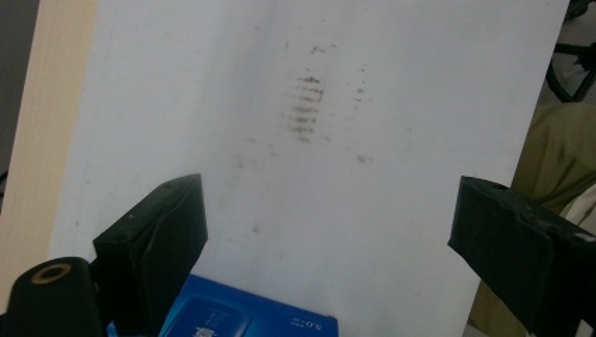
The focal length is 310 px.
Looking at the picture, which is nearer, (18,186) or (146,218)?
(146,218)

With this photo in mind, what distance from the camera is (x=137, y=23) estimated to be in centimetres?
35.0

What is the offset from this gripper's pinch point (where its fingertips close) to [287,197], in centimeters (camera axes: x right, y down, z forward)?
(-2.2, 2.5, 23.5)

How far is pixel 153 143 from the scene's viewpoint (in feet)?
1.171

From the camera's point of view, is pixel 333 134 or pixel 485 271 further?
pixel 333 134

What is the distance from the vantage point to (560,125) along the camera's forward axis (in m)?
0.431

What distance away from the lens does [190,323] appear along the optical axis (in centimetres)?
27.5

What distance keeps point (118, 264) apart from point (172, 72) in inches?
13.21

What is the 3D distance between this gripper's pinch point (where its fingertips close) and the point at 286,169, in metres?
0.234

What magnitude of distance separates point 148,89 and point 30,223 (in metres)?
0.233

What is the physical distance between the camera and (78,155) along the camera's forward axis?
0.365m

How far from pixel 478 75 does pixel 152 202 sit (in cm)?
35.6

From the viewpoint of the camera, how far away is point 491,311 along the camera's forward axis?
44.8 cm

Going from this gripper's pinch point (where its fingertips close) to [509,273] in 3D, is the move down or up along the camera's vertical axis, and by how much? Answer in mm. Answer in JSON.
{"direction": "down", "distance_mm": 18}

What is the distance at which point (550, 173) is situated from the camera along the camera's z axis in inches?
17.27

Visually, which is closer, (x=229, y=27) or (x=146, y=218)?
(x=146, y=218)

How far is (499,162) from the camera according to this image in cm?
32.9

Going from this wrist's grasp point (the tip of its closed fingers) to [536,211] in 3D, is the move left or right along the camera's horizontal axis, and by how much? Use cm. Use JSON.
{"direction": "right", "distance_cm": 4.6}

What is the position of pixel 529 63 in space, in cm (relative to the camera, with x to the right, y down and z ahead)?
(24.5, -11.2, 32.1)

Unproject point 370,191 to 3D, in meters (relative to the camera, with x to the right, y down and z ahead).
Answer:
(0.080, 0.025, 0.341)

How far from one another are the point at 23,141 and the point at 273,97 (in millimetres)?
319

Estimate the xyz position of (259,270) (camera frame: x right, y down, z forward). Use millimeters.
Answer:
(-45, 118, 355)

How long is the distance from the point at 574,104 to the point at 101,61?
0.635 m

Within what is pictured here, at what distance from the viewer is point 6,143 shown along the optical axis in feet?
1.319

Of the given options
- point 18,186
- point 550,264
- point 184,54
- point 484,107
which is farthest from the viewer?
point 18,186

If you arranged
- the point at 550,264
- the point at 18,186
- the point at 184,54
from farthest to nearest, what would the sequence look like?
the point at 18,186 > the point at 184,54 > the point at 550,264

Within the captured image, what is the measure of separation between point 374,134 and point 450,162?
0.088 metres
